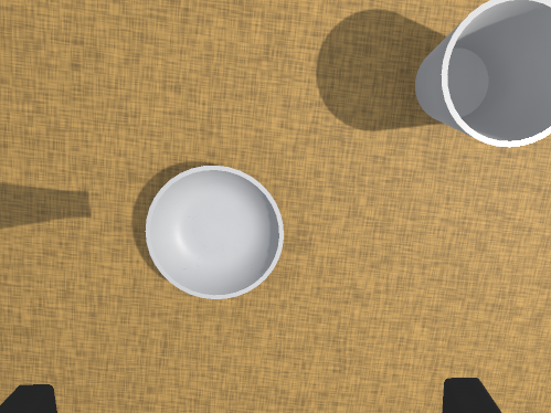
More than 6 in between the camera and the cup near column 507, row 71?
Yes
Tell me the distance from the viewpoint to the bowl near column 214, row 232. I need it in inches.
13.6
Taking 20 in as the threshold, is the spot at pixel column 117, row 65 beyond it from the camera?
No
